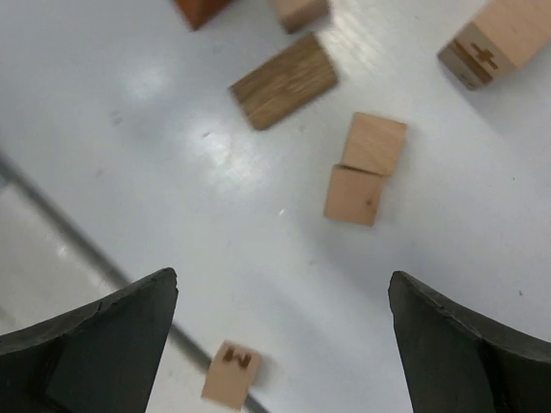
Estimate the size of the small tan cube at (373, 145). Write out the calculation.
Physical size ≈ 3.0 cm
Opposite edges: (366, 171), (381, 118)
Apparent size = √((381 - 366)² + (171 - 118)²) = 55 px
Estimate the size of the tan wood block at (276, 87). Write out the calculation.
Physical size ≈ 5.8 cm
Opposite edges: (243, 109), (326, 56)
Apparent size = √((326 - 243)² + (109 - 56)²) = 98 px
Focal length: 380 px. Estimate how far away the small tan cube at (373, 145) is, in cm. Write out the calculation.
Distance = focal length · physical size / apparent size = 380 · 3.0 / 55 = 20.7 cm
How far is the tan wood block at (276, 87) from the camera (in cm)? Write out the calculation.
Distance = focal length · physical size / apparent size = 380 · 5.8 / 98 = 22.5 cm
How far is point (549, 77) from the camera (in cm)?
21.5
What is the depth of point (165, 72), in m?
0.25
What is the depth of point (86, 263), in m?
0.28
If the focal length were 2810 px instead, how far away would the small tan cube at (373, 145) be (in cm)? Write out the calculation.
Distance = focal length · physical size / apparent size = 2810 · 3.0 / 55 = 153.3 cm
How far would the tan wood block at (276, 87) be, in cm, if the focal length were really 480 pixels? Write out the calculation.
Distance = focal length · physical size / apparent size = 480 · 5.8 / 98 = 28.4 cm
